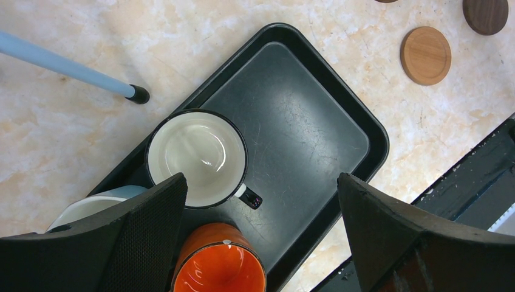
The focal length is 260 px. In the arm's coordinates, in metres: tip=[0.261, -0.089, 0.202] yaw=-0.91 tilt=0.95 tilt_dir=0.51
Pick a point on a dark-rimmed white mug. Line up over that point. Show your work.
Dark-rimmed white mug: at (197, 156)
Going straight down, the gripper lands at: (241, 173)
Error right in the picture ≈ -0.040 m
Error up in the picture ≈ 0.016 m
Picture right, in the arm's axes = (cos(yaw), sin(yaw)) = (cos(-0.91), sin(-0.91)) = (0.614, -0.790)
Picture up, in the arm's axes = (-sin(yaw), cos(yaw)) = (0.790, 0.614)
Move = error right × picture right + error up × picture up = -0.040 × (0.614, -0.790) + 0.016 × (0.790, 0.614) = (-0.012, 0.041) m
Goal = tip + move = (0.261, -0.089) + (-0.012, 0.041) = (0.249, -0.048) m
Distance to move = √((-0.012)² + 0.041²) = 0.043 m
Lined up before the move (within 0.02 m)? 0.043 ≥ 0.02, so no
